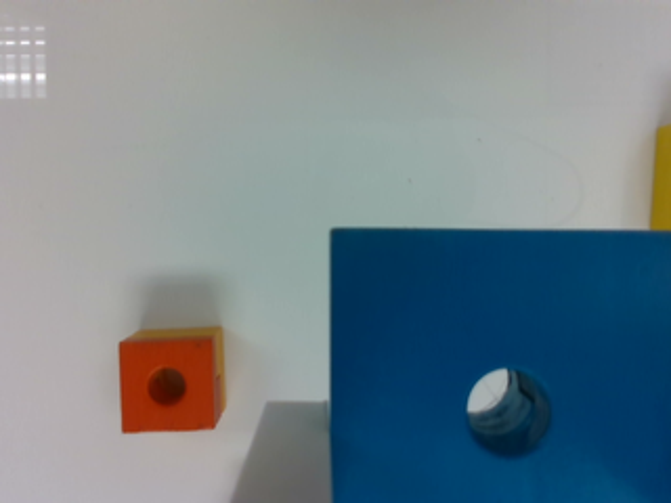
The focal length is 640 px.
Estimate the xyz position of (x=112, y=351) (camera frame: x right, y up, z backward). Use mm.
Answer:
(-107, -48, -308)

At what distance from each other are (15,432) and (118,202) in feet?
0.396

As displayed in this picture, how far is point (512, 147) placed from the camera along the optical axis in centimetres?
30.4

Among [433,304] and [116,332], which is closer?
[433,304]

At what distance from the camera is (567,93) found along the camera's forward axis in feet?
0.993

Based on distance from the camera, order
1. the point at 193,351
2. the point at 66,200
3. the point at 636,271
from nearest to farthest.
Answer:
the point at 636,271 → the point at 193,351 → the point at 66,200

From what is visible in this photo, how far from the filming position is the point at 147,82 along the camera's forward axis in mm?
299

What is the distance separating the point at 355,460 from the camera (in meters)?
0.099

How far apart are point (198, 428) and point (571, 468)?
0.212 m

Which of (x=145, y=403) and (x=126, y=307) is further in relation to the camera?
(x=126, y=307)

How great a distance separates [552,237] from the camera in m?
0.097

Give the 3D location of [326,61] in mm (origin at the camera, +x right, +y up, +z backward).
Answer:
(-5, 88, -300)

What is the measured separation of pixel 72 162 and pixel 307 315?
0.131m

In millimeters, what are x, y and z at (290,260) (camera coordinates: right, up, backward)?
(-22, -5, -306)

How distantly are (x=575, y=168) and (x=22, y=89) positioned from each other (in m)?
0.260

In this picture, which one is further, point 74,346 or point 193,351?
point 74,346

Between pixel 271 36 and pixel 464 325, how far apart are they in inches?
9.21

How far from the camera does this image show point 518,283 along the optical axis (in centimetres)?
9.8

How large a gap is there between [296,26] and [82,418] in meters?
0.211

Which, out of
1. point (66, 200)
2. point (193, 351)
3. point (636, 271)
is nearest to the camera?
point (636, 271)

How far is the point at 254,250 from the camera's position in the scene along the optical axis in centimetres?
30.6

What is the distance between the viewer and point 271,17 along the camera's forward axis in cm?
29.8

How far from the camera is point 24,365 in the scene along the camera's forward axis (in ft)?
1.007
